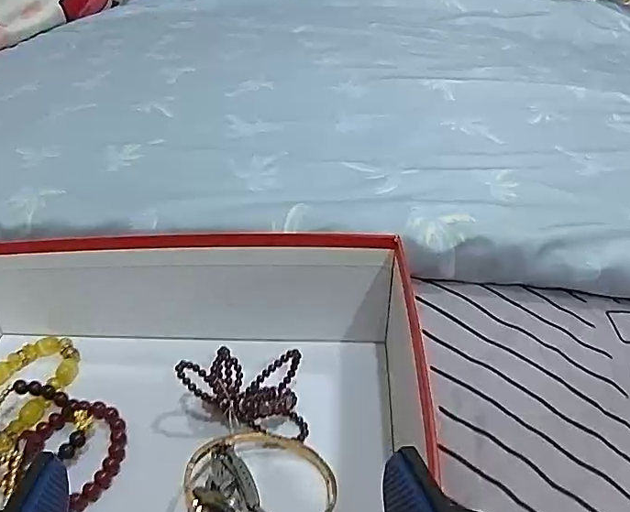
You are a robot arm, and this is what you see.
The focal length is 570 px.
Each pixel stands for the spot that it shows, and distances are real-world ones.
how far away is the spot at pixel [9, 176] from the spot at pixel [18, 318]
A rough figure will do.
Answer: Close to 15 centimetres.
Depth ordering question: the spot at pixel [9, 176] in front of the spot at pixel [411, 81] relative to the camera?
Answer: yes
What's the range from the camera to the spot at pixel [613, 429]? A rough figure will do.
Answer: It's about 24 centimetres away.
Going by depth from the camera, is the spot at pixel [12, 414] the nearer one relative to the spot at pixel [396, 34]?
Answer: yes
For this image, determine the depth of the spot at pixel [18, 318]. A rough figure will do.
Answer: 29 centimetres, roughly.
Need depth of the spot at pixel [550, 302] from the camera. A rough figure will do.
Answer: Close to 31 centimetres.
